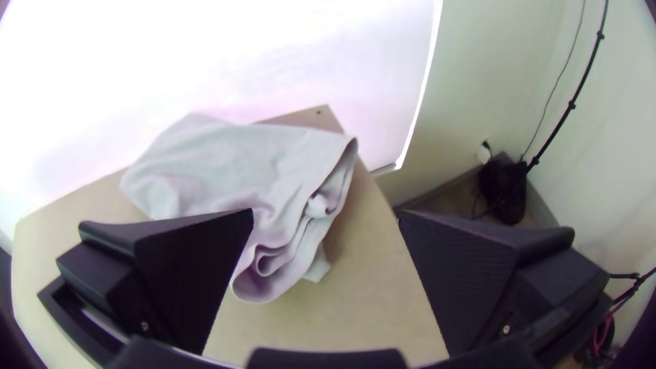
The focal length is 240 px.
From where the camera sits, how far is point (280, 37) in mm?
325

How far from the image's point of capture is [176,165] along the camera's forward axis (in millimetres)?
263

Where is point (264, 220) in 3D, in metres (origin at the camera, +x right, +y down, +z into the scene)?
(-0.059, 0.061, 0.212)

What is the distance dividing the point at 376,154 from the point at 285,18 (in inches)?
17.87

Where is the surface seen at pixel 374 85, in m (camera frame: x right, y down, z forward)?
(0.099, -0.145, 0.464)

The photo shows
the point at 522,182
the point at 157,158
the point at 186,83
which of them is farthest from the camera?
the point at 522,182

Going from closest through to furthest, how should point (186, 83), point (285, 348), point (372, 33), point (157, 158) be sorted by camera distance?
1. point (285, 348)
2. point (157, 158)
3. point (186, 83)
4. point (372, 33)

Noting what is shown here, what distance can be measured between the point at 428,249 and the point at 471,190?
4.468 ft

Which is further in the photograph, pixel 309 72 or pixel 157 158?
pixel 309 72

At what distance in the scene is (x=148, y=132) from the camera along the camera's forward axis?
32.7cm

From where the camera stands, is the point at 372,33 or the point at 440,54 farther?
the point at 440,54

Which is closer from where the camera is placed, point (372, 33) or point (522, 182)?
point (372, 33)

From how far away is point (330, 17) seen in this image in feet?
1.08

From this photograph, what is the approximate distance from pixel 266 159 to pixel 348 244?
134mm

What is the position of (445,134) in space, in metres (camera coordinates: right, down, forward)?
(0.414, -0.075, 0.742)

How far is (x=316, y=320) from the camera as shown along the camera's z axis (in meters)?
0.18

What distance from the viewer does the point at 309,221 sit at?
213mm

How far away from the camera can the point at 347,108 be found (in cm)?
48.2

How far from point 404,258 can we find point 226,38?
14.52 inches

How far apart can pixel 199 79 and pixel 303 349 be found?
0.38 metres

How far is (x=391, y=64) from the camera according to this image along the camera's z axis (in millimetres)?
438

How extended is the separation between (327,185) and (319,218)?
0.03 m

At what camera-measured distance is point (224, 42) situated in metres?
0.29
